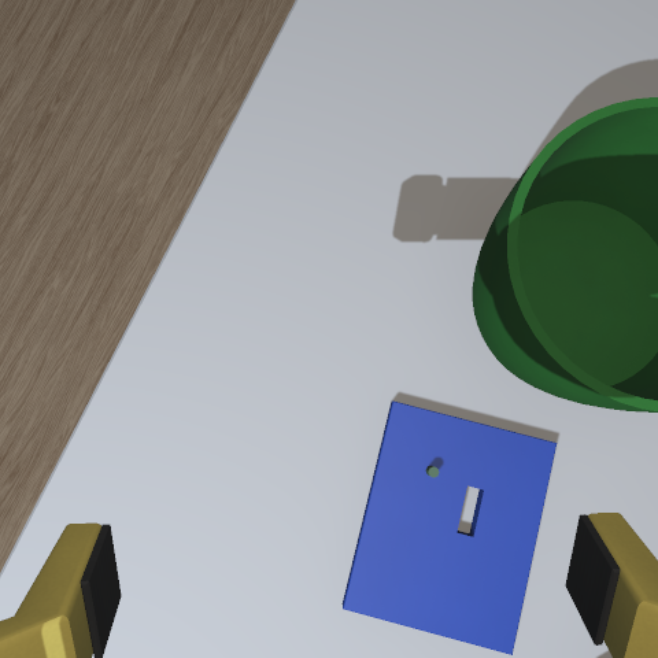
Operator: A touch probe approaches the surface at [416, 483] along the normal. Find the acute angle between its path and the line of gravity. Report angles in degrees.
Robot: 0 deg
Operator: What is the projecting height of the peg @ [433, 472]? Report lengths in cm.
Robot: 0.9 cm
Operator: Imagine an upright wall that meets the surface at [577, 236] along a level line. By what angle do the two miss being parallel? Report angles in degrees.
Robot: 90 deg
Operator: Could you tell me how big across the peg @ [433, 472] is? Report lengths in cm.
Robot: 0.6 cm
